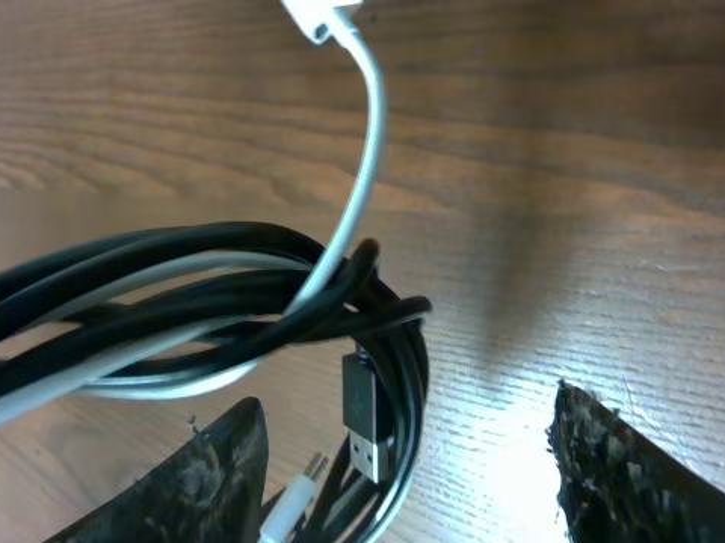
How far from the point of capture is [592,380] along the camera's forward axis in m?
0.173

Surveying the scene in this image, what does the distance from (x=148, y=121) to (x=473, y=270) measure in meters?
0.228

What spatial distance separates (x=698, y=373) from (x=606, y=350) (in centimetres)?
2.9

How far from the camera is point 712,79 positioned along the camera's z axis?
14.2 centimetres

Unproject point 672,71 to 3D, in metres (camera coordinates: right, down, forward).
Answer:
(0.099, -0.064, 0.148)

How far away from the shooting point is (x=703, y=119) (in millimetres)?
145

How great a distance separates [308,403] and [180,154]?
162mm

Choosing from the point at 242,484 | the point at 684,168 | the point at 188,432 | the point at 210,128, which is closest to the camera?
the point at 242,484

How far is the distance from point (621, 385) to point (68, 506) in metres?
0.462

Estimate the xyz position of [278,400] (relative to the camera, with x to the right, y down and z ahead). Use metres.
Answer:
(-0.045, 0.070, 0.269)

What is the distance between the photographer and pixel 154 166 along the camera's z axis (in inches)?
12.17

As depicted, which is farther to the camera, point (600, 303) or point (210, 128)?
point (210, 128)

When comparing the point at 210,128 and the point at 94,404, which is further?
the point at 94,404

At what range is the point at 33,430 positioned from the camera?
1.495 feet

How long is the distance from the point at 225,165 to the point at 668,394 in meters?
0.233

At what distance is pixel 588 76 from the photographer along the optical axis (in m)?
0.162

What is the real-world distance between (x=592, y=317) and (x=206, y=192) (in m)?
0.214

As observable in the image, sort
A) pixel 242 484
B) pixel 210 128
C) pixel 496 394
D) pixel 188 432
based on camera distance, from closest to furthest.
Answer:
pixel 242 484 < pixel 496 394 < pixel 210 128 < pixel 188 432

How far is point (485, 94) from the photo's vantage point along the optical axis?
184 millimetres

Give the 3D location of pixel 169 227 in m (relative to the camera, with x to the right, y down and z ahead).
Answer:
(-0.117, -0.027, 0.308)

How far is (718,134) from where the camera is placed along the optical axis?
5.62 inches

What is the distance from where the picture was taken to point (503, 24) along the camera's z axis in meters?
0.177

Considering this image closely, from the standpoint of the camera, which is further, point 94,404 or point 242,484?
point 94,404
